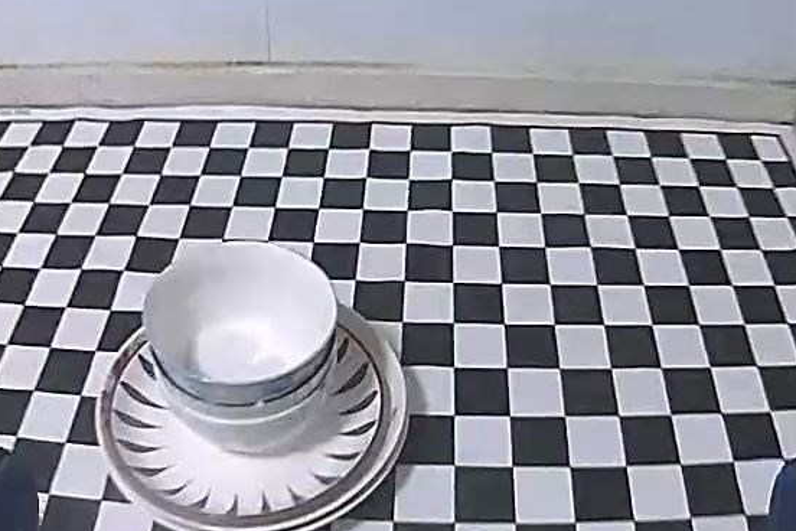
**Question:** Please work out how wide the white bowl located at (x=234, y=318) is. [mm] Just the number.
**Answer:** 118

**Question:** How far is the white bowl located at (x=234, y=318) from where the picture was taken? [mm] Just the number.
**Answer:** 559

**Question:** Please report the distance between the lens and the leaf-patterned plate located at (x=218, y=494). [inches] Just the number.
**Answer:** 21.9

